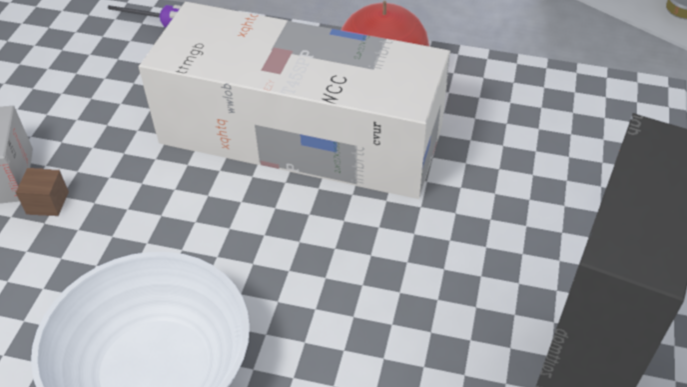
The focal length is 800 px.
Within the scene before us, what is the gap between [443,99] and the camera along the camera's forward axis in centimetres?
54.2

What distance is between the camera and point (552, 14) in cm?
188.2

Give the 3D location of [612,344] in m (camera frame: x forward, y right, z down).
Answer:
(0.312, 0.107, 0.060)

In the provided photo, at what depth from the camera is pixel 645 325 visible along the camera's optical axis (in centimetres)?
29.5

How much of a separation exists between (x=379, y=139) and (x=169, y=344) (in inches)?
6.81

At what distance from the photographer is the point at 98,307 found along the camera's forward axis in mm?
452

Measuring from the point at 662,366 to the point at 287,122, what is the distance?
0.871ft

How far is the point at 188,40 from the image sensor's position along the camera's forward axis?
52.5 cm

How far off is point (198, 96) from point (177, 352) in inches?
6.43

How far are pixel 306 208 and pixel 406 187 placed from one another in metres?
0.067

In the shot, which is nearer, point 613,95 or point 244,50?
point 244,50

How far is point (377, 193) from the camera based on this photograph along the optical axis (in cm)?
52.9

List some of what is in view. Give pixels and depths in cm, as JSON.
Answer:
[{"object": "bowl", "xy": [140, 345], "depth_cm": 45.1}, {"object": "block", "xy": [42, 192], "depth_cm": 50.5}, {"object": "box", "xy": [298, 97], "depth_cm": 48.9}]

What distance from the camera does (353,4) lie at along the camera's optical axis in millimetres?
1912

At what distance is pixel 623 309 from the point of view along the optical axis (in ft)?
0.966

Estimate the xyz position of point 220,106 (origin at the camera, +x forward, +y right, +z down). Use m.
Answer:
(0.515, -0.078, -0.055)
